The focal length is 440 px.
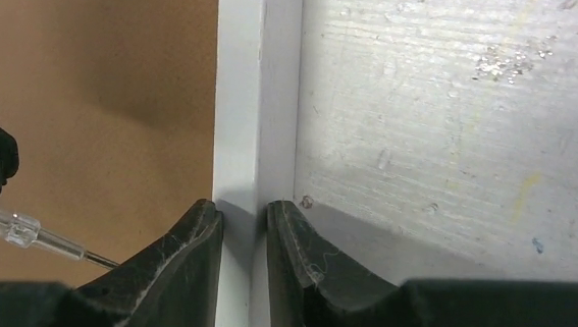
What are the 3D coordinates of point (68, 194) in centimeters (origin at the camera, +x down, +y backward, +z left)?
(1.5, -20.5, 10.6)

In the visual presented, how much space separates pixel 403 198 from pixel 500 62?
4.8 centimetres

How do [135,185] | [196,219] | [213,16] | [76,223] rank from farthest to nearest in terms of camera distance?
[76,223] → [135,185] → [213,16] → [196,219]

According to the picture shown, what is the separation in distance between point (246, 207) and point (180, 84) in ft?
0.187

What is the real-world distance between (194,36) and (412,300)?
143 mm

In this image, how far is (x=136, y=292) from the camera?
0.221 ft

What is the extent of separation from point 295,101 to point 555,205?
0.083 metres

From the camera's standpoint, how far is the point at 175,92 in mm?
166

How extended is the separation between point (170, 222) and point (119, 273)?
0.306ft

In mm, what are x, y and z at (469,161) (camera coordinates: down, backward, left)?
(-1, -133, -52)

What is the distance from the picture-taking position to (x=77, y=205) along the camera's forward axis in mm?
202

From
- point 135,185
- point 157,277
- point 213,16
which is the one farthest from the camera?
point 135,185

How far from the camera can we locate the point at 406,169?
14.2 centimetres

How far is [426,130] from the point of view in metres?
0.138

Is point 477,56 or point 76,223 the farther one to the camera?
point 76,223

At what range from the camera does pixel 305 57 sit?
0.511 feet

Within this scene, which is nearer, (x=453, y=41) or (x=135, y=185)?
(x=453, y=41)

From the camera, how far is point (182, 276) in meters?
0.082

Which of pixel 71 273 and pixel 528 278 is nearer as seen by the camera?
pixel 528 278

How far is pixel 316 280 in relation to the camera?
0.079 m

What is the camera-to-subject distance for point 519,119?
126mm

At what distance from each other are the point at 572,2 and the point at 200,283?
117mm

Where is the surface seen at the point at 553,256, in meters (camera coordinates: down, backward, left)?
(0.025, -0.125, -0.071)
